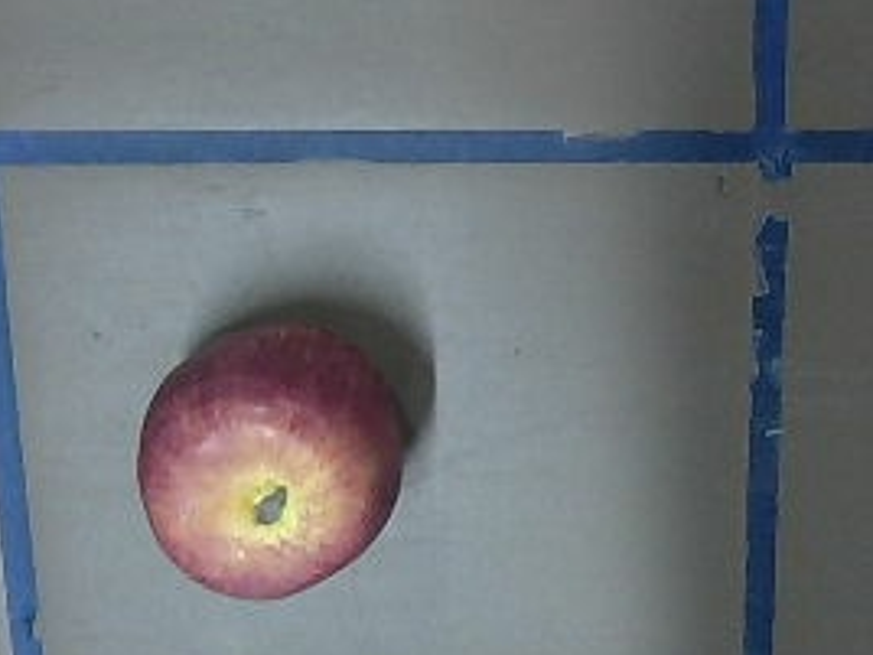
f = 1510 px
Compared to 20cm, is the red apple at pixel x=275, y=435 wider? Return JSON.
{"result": false}

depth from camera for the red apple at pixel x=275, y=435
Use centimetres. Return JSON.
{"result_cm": 41.2}

